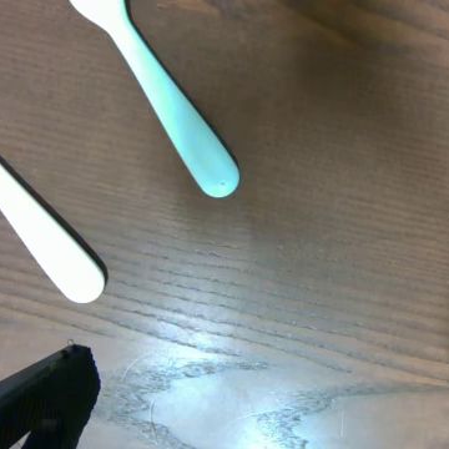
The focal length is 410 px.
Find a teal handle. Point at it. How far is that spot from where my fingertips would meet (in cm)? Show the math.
Where the fingertips would meet: pixel (276, 368), depth ≈ 9.5 cm
Teal handle: pixel (206, 156), depth ≈ 21.5 cm
Ahead = object depth - fingertip depth = 21.5 - 9.5 = 12.0 cm
Right of the fingertips ≈ -3.8 cm
Down from the fingertips ≈ -7.0 cm
Straight-line distance = √(ahead² + right² + down²) = √(12.0² + (-3.8)² + (-7.0)²) = 14.4 cm
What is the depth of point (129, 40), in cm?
20.9
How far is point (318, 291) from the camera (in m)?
0.228
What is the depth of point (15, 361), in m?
0.216
